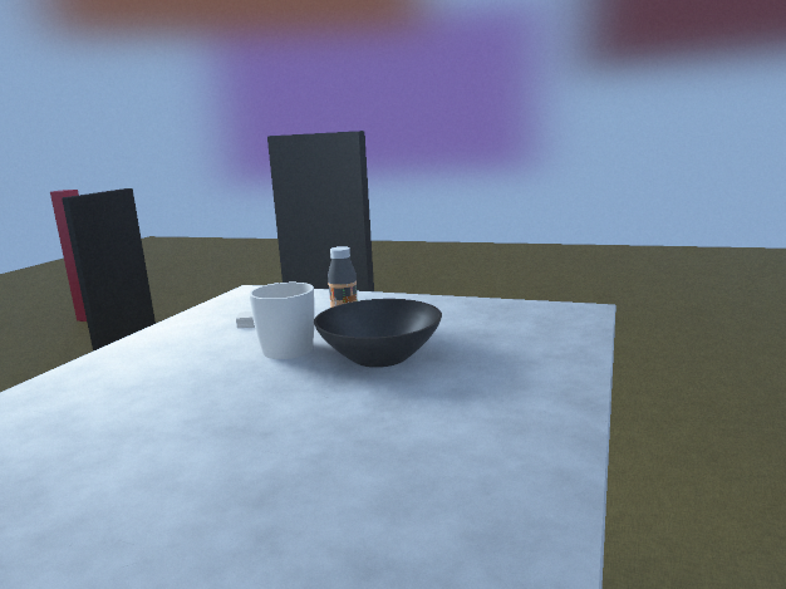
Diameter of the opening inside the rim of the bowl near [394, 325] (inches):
6.6
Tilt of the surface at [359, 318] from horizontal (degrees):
52
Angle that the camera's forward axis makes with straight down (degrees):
74
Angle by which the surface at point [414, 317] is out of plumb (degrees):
36
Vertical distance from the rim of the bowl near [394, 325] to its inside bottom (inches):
2.2
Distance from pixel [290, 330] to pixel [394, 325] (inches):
6.1
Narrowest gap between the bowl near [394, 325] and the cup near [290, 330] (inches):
0.4
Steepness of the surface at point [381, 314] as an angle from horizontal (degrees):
54
